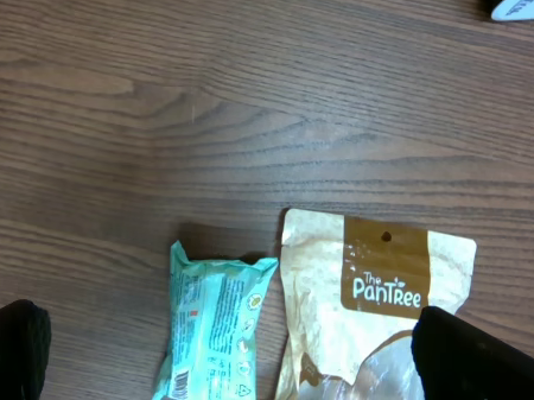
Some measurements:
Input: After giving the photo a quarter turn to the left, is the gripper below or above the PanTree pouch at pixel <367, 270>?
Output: below
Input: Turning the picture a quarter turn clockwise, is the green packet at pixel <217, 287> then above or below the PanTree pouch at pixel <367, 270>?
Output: above
